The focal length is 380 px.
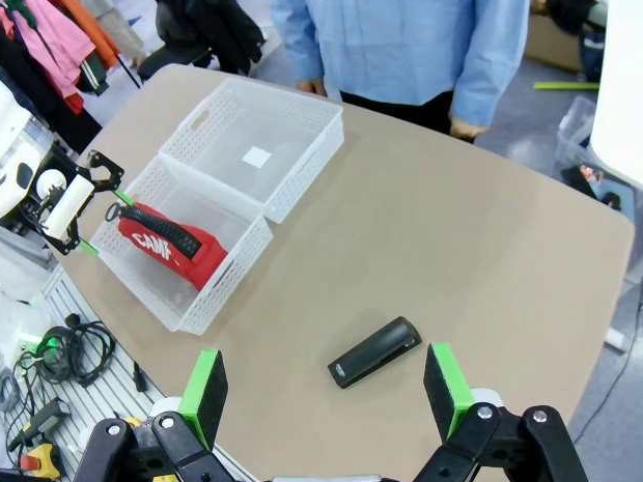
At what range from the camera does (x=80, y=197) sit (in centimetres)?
36.2

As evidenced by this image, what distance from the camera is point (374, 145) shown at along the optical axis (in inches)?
24.52

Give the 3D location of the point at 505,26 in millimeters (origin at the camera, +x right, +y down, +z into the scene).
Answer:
(285, -334, 469)

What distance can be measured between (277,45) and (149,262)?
2377 millimetres

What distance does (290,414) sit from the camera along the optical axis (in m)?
0.46

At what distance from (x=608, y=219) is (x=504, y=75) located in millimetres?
285

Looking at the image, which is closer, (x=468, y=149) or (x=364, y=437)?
(x=364, y=437)

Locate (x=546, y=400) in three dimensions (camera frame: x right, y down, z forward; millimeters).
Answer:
(281, 198, 383)

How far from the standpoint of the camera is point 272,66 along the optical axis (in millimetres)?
2366

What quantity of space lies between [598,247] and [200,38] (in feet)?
7.74

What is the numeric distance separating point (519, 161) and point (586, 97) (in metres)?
0.70

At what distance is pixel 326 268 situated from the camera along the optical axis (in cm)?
54.4

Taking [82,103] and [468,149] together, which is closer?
[468,149]

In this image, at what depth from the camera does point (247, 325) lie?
534 mm

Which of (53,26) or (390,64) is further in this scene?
(53,26)

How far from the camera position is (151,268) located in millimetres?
626

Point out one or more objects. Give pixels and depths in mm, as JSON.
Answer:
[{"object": "stapler", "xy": [374, 351], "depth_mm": 422}]

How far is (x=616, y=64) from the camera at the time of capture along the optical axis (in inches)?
23.55
